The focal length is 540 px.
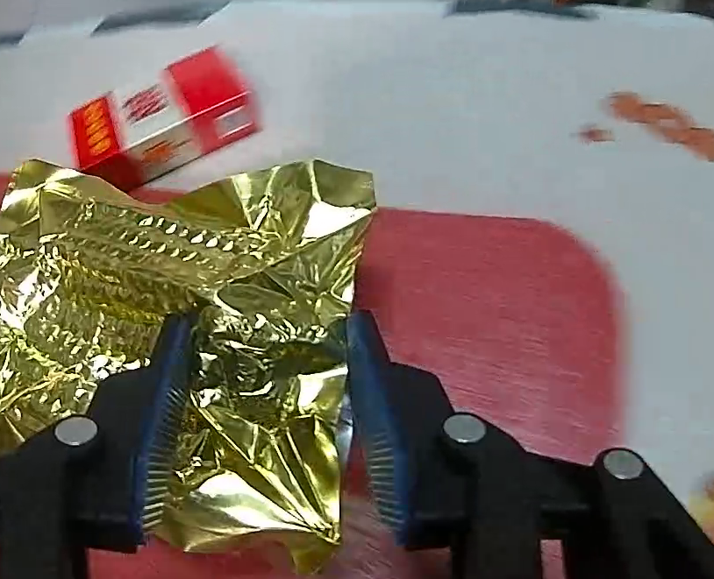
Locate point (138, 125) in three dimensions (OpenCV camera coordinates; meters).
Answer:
(-0.099, -0.073, 0.222)

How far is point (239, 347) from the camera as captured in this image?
0.130 metres

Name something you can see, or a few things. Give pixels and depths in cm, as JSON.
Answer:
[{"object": "red bear mat", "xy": [512, 302], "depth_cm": 17.9}, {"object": "crumpled gold foil wrapper", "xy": [146, 302], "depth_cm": 13.3}]

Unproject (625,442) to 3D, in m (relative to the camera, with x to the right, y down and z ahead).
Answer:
(0.083, 0.049, 0.147)

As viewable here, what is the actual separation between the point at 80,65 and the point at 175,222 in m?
0.253

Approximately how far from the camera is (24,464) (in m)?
0.067

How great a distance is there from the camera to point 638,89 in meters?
0.225

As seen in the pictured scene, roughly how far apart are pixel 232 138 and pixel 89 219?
0.345 ft

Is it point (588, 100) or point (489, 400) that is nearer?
point (489, 400)

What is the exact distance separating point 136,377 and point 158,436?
15 millimetres

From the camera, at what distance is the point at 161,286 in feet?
0.437

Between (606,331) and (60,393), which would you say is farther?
(606,331)

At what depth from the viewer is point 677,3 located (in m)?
0.391

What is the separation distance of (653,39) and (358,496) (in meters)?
0.269

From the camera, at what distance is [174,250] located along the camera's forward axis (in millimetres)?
140

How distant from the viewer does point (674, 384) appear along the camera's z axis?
0.501 ft

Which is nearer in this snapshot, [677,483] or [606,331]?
[677,483]

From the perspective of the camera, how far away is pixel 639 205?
0.191 meters
